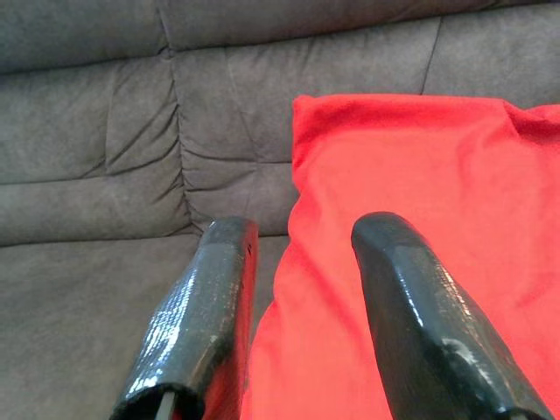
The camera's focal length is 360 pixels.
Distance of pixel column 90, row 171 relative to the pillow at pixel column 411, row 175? ~53.3 cm
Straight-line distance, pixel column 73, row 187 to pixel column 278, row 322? ~49.2 cm
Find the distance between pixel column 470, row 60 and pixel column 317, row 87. ~21.0 cm
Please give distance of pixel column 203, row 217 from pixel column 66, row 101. ~29.8 cm
